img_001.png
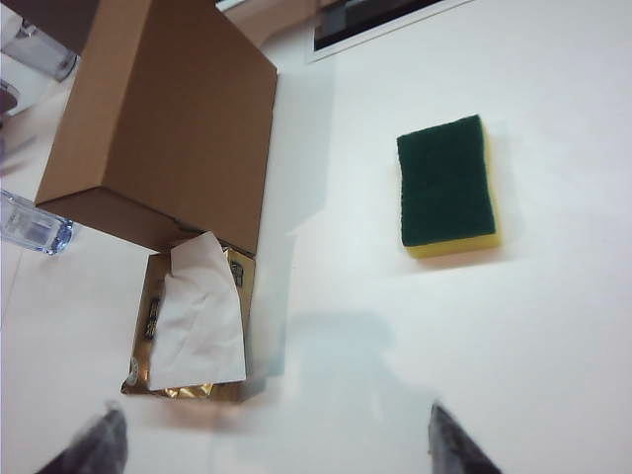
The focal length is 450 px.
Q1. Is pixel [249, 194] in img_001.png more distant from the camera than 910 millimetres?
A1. No

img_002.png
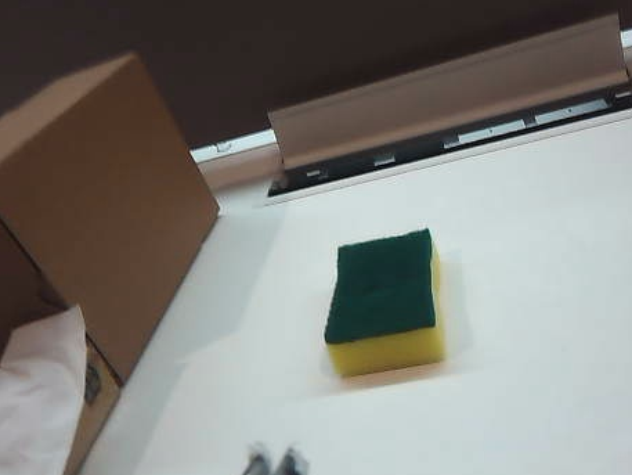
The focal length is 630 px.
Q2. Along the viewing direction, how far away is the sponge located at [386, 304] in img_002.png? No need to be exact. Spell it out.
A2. Three hundred ninety-six millimetres

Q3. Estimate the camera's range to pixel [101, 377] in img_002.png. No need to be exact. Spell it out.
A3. Four hundred forty millimetres

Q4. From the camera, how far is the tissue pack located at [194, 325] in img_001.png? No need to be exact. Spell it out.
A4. Three hundred ninety-one millimetres

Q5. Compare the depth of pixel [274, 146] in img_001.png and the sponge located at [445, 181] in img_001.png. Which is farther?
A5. Pixel [274, 146] in img_001.png

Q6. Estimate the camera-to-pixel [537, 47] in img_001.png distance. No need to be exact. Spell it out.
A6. Three hundred ninety millimetres

